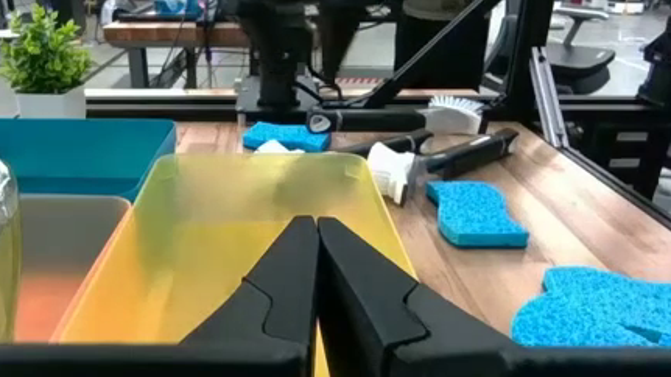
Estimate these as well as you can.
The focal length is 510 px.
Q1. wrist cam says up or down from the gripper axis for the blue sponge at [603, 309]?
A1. Down.

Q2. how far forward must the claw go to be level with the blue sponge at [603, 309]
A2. ~20.0 cm.

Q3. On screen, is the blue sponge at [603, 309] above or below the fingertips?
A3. Below.

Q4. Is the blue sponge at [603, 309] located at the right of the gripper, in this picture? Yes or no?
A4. Yes.

